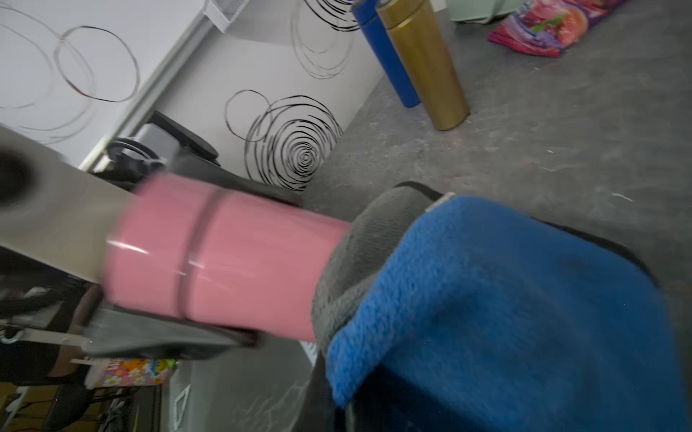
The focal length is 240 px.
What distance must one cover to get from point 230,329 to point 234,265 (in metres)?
0.03

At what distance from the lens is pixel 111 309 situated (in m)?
0.11

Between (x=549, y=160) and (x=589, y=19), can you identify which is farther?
(x=589, y=19)

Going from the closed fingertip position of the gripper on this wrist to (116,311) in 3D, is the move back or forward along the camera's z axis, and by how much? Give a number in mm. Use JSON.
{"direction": "forward", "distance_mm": 18}

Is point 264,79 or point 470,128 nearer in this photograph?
point 470,128

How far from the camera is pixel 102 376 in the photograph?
57.9 centimetres

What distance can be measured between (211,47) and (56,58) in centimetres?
26.2

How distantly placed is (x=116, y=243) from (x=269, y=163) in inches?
24.33

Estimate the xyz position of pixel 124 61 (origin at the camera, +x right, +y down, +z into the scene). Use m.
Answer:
(-0.426, -0.285, 0.478)

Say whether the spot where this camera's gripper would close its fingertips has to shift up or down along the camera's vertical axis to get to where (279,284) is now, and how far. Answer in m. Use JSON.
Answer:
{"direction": "up", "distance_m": 0.022}

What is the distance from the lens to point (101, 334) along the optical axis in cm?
11.1

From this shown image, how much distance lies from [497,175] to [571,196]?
87 millimetres

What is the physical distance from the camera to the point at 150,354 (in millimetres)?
120

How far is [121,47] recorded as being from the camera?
471 millimetres

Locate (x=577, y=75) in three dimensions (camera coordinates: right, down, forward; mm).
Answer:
(339, -185, 343)

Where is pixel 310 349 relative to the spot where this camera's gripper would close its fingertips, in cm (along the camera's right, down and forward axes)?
(-4.8, 16.0, 31.1)

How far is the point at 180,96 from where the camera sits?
540mm

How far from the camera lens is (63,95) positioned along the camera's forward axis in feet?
1.48

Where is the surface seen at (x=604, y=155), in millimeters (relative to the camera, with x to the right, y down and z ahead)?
(306, -63, 278)

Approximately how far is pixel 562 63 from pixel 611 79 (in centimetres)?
7.6

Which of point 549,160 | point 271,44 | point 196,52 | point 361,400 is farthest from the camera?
point 271,44

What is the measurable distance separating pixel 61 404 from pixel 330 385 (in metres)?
1.79

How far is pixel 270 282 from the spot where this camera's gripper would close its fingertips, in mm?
40

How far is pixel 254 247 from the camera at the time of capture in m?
0.11

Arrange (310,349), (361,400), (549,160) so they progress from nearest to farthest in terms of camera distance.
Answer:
(361,400) → (549,160) → (310,349)

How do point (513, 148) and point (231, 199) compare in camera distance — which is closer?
point (231, 199)

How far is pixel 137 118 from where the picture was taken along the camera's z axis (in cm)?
49.6
